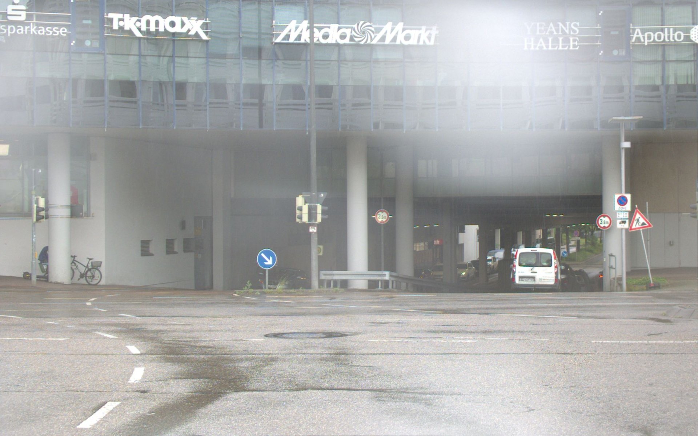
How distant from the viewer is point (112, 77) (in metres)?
43.0

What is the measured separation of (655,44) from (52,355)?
115 ft

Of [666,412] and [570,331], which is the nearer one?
[666,412]

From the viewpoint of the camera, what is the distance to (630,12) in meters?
46.2

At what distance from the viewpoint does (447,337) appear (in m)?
17.8

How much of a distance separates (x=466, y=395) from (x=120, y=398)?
10.3ft

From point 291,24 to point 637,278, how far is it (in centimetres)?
1571

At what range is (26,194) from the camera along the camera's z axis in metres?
47.0

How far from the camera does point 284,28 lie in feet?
147

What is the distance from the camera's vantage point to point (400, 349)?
52.5 feet

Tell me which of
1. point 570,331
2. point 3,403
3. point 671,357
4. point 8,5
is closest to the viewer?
point 3,403

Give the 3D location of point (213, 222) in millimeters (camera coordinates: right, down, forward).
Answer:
(-6143, 389, 57344)

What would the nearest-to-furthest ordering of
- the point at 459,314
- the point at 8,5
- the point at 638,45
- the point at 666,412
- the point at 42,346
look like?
the point at 666,412
the point at 42,346
the point at 459,314
the point at 8,5
the point at 638,45

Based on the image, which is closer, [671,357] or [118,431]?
[118,431]

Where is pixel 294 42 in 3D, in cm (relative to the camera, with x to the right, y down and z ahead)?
(-187, -612, 4483)

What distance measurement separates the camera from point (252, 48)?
146ft

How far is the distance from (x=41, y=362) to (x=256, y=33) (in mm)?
31271

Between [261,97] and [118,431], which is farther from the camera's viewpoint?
[261,97]

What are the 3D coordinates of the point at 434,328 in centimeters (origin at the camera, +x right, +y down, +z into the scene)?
(134, 176, 1905)

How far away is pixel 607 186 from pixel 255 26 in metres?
18.3

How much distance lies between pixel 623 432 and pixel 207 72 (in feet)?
120

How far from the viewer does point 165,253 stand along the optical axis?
52.4 m

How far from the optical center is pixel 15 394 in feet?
38.1
